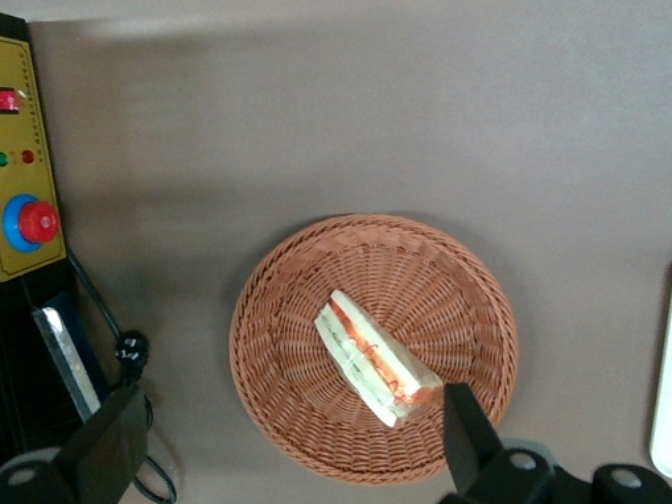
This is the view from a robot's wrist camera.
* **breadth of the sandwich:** 60 mm
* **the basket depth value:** 572 mm
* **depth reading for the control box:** 489 mm
